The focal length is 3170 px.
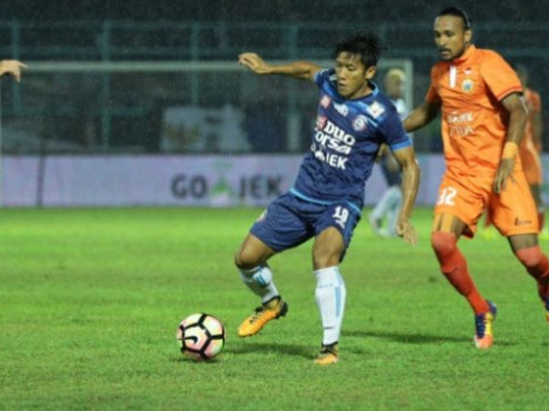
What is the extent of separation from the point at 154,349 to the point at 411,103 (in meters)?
42.5

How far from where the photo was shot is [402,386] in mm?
16662

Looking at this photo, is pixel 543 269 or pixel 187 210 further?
pixel 187 210

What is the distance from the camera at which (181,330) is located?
1879 cm

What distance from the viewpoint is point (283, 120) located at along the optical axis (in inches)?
2419

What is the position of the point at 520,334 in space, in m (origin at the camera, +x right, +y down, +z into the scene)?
(1.68, 0.88, 21.58)

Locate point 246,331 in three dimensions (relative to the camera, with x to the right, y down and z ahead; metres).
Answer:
(-0.18, 0.82, 20.64)

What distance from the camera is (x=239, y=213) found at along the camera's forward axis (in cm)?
5465

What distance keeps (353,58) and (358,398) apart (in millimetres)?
3365

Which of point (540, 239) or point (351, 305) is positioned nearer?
point (351, 305)

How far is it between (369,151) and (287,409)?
4344mm

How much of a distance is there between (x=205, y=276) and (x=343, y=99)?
40.1ft

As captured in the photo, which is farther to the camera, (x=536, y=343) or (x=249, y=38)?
(x=249, y=38)

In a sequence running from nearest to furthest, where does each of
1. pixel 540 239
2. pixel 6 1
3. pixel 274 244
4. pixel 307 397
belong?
pixel 307 397, pixel 274 244, pixel 540 239, pixel 6 1

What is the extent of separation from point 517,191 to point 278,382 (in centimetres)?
425

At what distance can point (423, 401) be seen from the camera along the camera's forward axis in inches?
615

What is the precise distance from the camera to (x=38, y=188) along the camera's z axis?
5956cm

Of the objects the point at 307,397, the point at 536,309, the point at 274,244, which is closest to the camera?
the point at 307,397

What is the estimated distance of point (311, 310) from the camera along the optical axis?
986 inches

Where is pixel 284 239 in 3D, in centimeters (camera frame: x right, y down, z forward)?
(6, 21, 1969)

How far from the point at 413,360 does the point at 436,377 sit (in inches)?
57.9

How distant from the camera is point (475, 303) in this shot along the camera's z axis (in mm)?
20416

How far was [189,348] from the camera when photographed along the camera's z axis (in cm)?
1851
